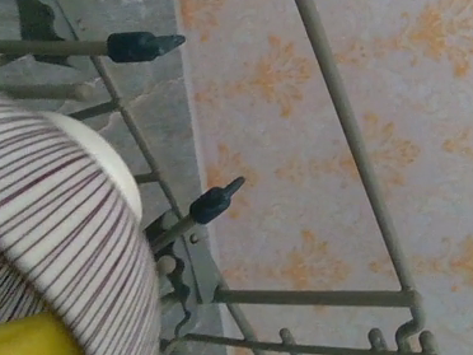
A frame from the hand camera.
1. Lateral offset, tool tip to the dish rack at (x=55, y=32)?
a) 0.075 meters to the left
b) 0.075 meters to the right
a
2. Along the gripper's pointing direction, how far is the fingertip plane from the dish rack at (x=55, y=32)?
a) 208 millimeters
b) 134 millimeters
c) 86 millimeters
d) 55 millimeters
c
